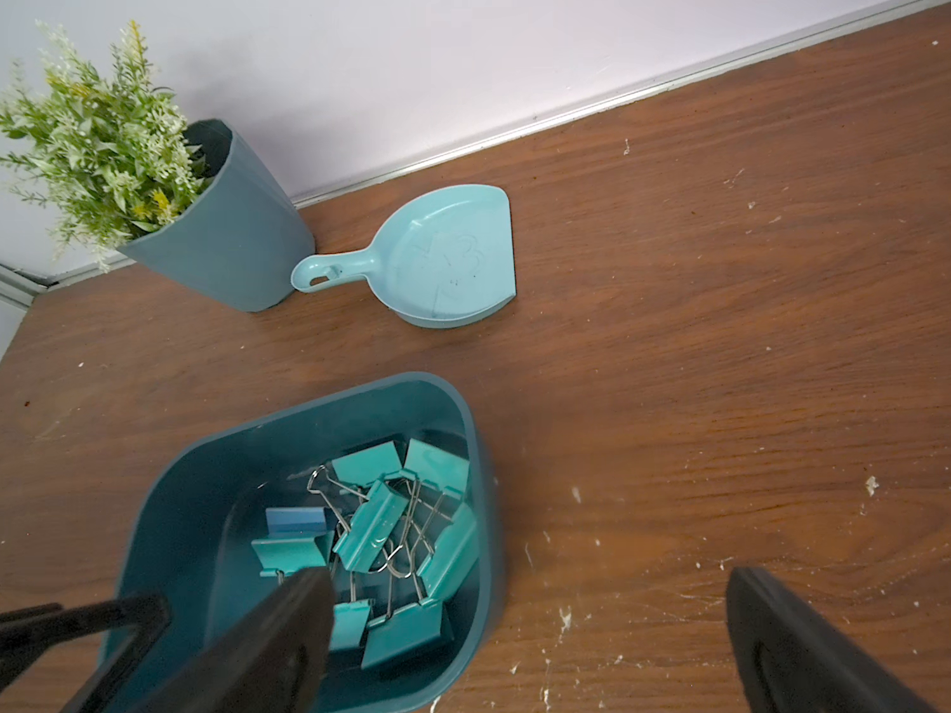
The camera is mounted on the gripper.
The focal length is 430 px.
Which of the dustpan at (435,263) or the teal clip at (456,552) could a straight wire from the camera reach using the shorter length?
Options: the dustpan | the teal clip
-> the teal clip
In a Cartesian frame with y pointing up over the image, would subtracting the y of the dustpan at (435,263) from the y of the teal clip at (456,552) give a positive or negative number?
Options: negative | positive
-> negative
